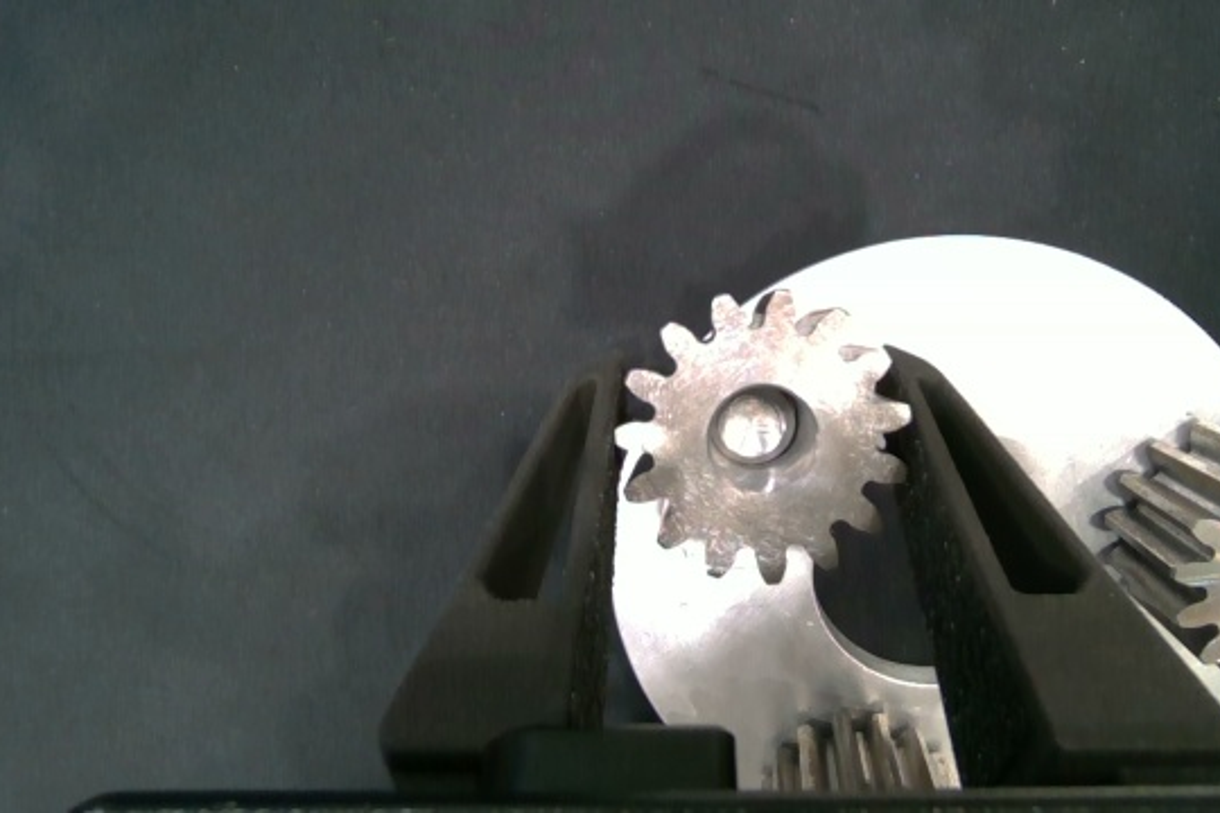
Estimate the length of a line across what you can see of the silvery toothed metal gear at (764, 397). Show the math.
Actual size ≈ 3.7 cm
Opposite edges: (752, 552), (774, 291)
Size in pixels = √((774 - 752)² + (552 - 291)²) = 262 px
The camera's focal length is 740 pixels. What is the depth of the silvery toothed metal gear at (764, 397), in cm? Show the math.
Distance from the camera = focal length × actual size / size in pixels = 740 × 3.7 / 262 = 10.5 cm
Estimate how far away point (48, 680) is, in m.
0.191
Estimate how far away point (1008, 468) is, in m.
0.092
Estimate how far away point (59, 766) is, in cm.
19.6
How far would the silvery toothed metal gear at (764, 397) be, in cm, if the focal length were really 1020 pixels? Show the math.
Distance from the camera = focal length × actual size / size in pixels = 1020 × 3.7 / 262 = 14.4 cm
